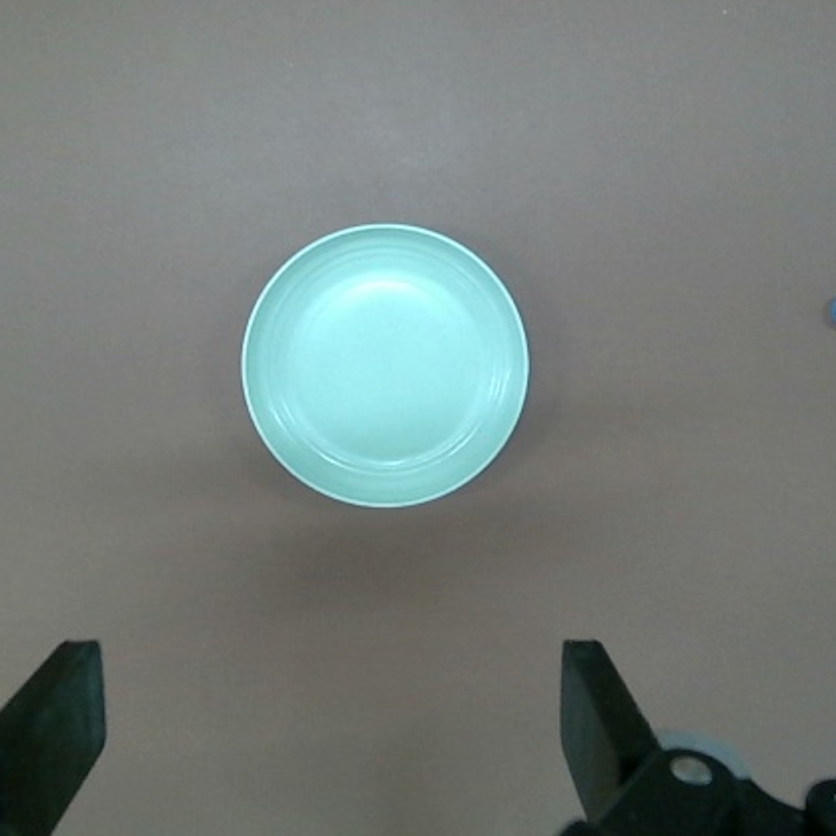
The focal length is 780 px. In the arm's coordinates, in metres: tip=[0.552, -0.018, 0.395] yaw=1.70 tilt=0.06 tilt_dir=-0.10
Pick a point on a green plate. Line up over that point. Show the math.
Green plate: pixel (383, 343)
Where the gripper would land: (377, 369)
Gap right in the picture ~ 0.005 m
Gap up in the picture ~ 0.017 m
Picture right, in the arm's axes = (cos(yaw), sin(yaw)) = (cos(1.70), sin(1.70)) = (-0.129, 0.992)
Picture up, in the arm's axes = (-sin(yaw), cos(yaw)) = (-0.992, -0.129)
Move = gap right * picture right + gap up * picture up = 0.005 * (-0.129, 0.992) + 0.017 * (-0.992, -0.129) = (-0.018, 0.003) m
Goal = tip + move = (0.552, -0.018) + (-0.018, 0.003) = (0.534, -0.015) m
Length of the move = sqrt((-0.018)**2 + 0.003**2) = 0.018 m
Lined up to begin with (within 0.02 m)? 0.018 < 0.02, so yes
